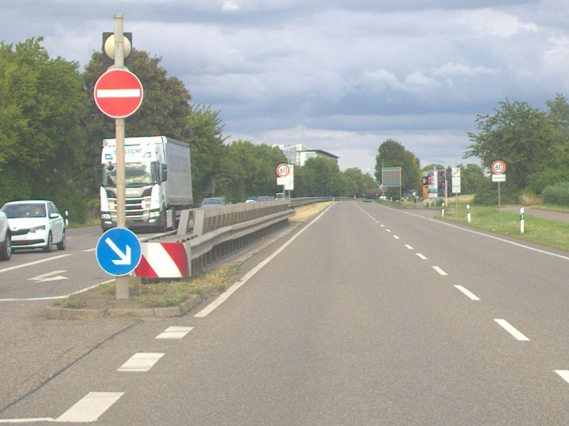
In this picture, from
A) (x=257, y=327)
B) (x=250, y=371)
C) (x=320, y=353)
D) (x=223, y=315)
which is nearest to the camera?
(x=250, y=371)

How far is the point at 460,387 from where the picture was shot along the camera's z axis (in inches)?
545

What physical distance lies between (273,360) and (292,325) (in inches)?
151

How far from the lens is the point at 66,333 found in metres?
18.8

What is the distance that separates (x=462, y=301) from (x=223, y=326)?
584 cm

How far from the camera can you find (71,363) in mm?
15530

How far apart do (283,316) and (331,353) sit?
4.77 m

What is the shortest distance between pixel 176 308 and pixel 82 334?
209cm

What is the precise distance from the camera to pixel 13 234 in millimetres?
41300

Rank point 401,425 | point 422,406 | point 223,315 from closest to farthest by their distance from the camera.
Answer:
point 401,425 < point 422,406 < point 223,315

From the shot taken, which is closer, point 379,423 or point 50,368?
point 379,423

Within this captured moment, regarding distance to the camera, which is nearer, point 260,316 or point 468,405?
point 468,405

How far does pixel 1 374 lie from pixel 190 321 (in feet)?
20.1

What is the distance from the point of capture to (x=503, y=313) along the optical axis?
22.3 m

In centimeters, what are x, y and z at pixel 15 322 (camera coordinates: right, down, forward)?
(-318, 128, 2081)

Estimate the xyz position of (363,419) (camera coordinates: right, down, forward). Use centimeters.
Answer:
(54, 140, 1194)

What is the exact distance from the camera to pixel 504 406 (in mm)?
12752

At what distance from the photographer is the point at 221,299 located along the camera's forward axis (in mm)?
24155

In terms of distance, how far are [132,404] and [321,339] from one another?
542 cm

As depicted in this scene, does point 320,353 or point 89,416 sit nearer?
point 89,416

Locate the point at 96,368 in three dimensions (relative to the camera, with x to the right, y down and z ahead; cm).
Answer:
(-161, 133, 1509)

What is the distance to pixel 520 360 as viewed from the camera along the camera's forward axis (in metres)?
16.1

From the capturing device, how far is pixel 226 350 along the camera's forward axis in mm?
16887
